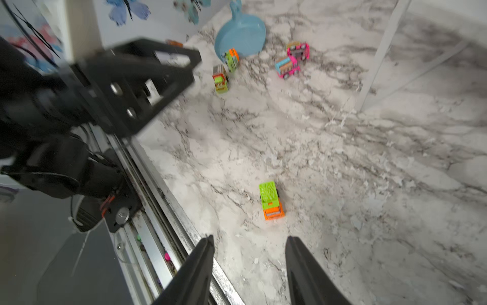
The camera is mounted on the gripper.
How wide does the pink truck at <288, 68> measure?
Answer:
Around 4.6 cm, I'd say.
Camera-to-pink truck at <288, 68> range?
Answer:
Roughly 35.4 cm.
